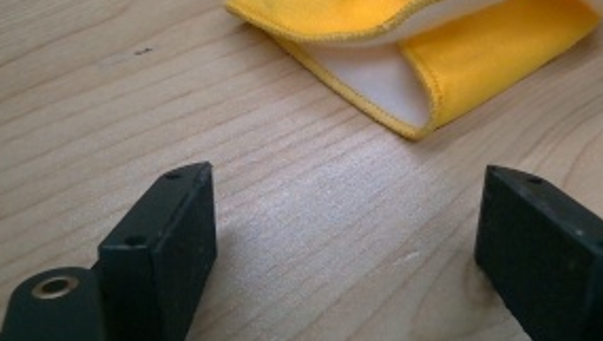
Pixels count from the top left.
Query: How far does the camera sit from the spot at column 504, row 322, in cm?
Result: 10.0 cm
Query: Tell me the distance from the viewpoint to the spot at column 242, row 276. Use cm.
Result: 10.4 cm
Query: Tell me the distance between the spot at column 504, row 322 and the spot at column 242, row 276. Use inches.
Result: 2.3 in
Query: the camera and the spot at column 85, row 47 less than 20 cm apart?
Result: yes
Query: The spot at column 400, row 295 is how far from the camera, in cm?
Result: 10.3 cm
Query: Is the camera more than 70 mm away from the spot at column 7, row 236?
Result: yes
